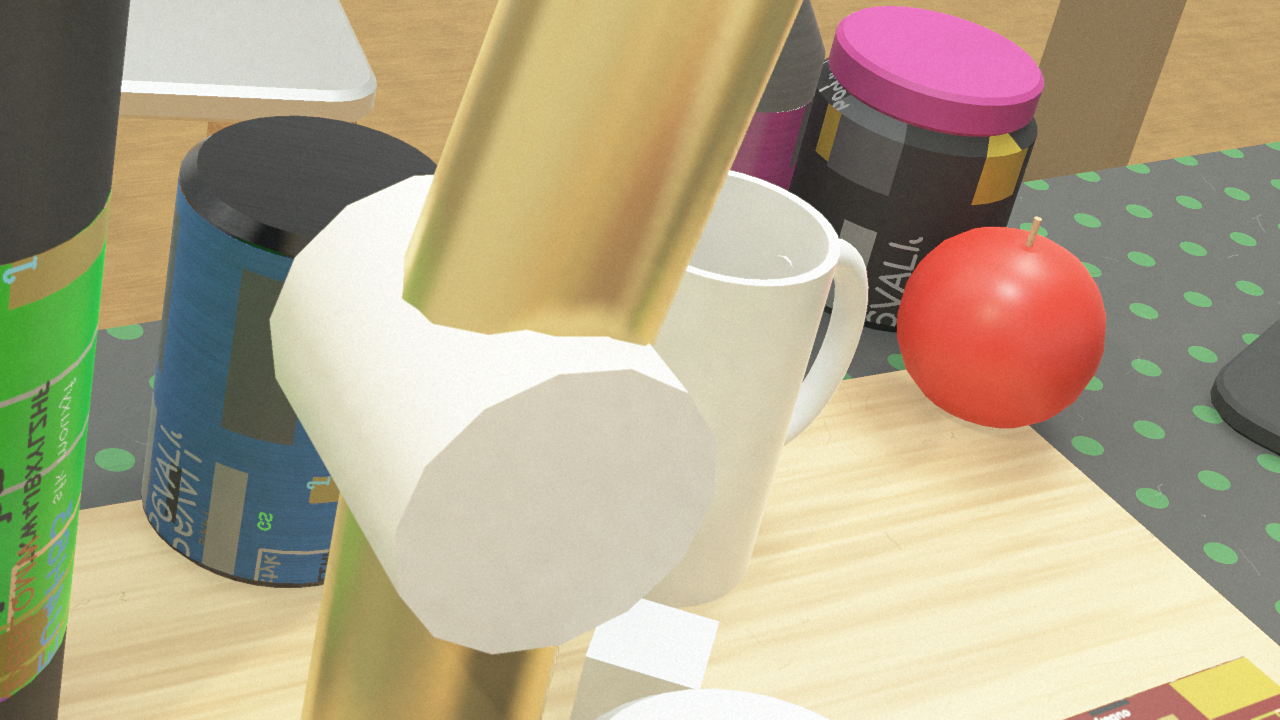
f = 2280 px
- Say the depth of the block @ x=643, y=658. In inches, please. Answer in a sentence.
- I'd estimate 22.8 inches.
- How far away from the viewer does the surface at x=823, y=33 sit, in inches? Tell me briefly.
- Approximately 125.2 inches.
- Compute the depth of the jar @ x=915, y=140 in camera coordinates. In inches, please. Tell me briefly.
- Estimated at 30.4 inches.
